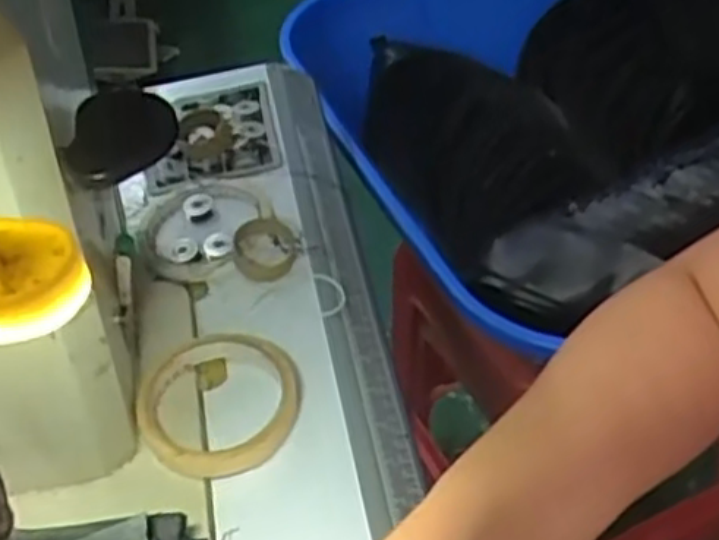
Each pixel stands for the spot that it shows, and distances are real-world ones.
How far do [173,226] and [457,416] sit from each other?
838mm

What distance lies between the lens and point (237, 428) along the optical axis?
526 millimetres

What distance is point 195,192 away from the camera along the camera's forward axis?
64.4 cm

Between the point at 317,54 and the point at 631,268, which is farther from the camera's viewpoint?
the point at 317,54

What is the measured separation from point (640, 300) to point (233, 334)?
0.242 metres

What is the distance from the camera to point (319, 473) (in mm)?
523

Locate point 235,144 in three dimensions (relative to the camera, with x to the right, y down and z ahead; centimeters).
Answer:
(-9.1, -9.2, 68.0)

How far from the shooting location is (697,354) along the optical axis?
41.2 centimetres

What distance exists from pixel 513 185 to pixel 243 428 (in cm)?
35.3

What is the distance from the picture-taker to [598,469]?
14.63 inches

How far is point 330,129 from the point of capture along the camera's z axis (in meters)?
0.745

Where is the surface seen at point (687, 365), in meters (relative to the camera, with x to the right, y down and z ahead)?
(0.146, 0.042, 0.408)

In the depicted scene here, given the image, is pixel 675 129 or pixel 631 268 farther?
pixel 675 129

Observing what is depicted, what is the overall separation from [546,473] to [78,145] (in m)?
0.220

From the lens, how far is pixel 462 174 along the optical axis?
0.801 meters

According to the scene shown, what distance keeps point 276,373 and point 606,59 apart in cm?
53.7

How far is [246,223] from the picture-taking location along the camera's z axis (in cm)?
60.5

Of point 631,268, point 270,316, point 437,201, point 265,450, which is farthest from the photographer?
point 437,201

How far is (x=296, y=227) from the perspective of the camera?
0.619 metres

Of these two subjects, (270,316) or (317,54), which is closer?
(270,316)

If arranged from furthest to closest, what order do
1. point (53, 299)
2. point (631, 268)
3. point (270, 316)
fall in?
point (631, 268), point (270, 316), point (53, 299)

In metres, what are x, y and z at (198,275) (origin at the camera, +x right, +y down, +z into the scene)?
(-0.104, 0.004, 0.598)

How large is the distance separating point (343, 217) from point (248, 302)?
106mm
